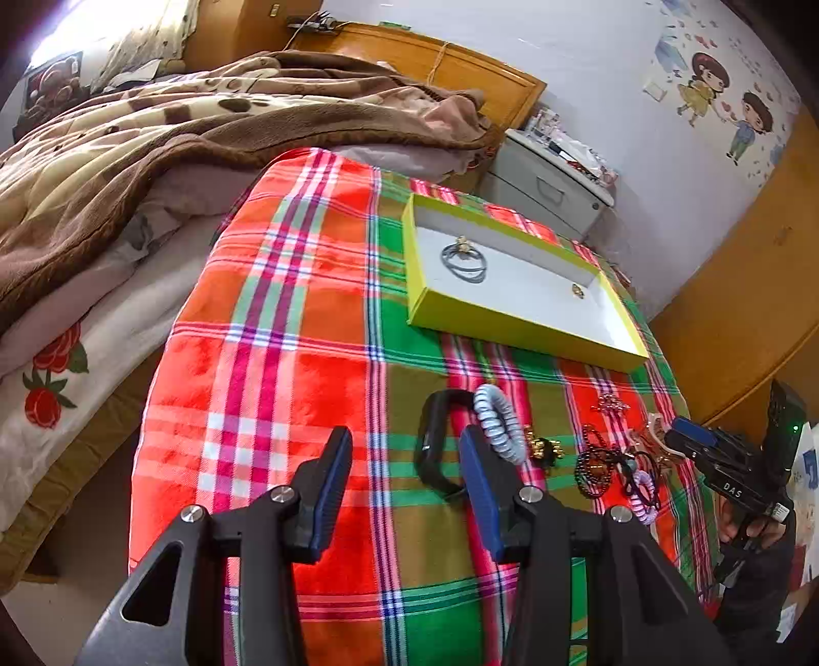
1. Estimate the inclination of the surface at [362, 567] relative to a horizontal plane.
0°.
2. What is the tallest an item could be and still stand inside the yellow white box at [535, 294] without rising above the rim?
3.0 centimetres.
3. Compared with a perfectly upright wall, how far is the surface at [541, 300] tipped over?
90°.
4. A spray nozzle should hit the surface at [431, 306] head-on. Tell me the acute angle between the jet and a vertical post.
89°.
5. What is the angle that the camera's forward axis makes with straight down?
44°.
